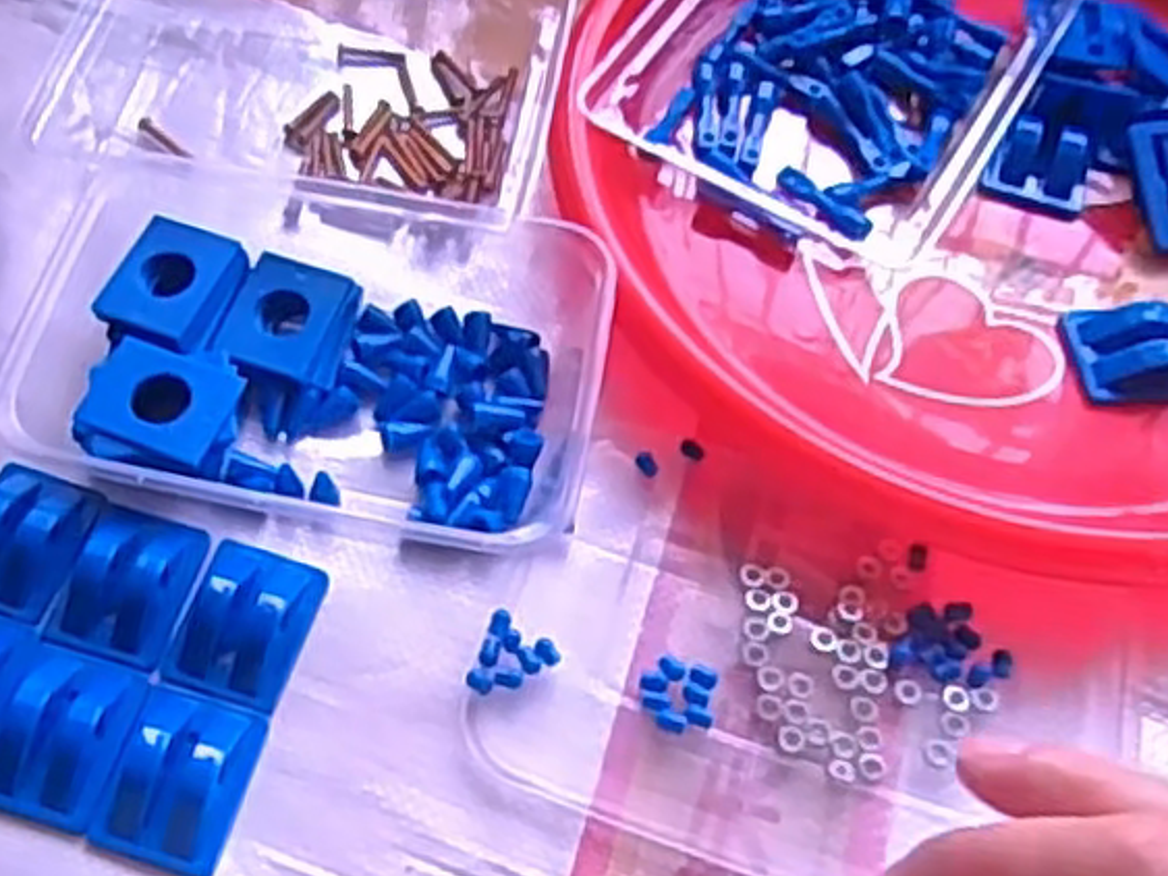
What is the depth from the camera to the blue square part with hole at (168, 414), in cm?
39.1
